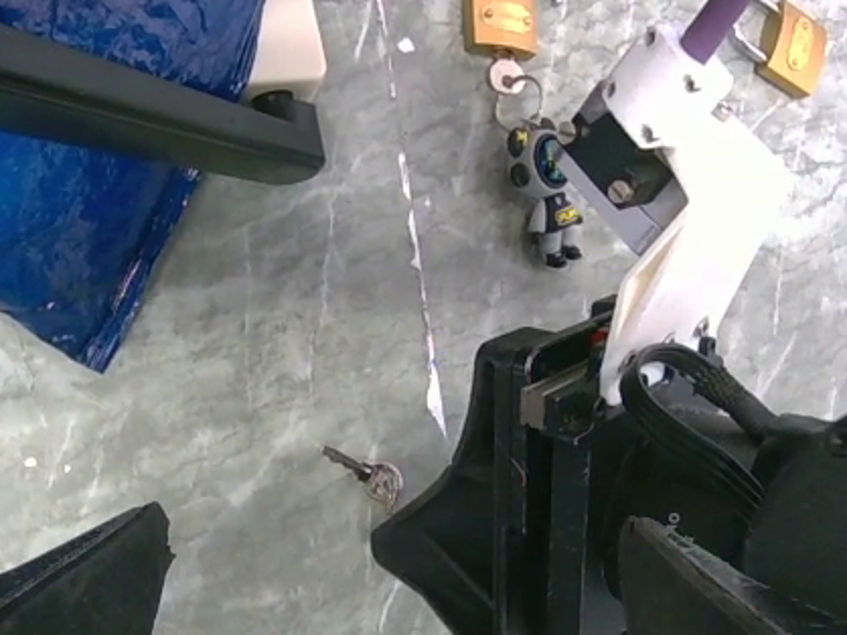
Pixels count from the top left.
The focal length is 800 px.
From the tips of the fingers, how far forward along the approach axis is the small silver key seen at [379, 477]? Round it. Don't use digits.
ten centimetres

From the tips of the fingers, how far forward along the approach axis is the brass padlock seen at [795, 41]? Round it. Don't use digits.
thirty-one centimetres

From the tips of the fingers, how far forward along the approach axis is the grey panda charm seen at [556, 220]? Round it. Don't use digits.
nineteen centimetres

sideways move needed to align with the brass padlock seen at [795, 41]? Round it. Don't use digits.
right: eighteen centimetres

How far do the fingertips need to slide left or right to match up with the grey panda charm seen at [556, 220]? Round it. Don't use digits.
right: six centimetres

In this wrist-cam shot, is the small silver key seen at [379, 477] right of the fingers?
no

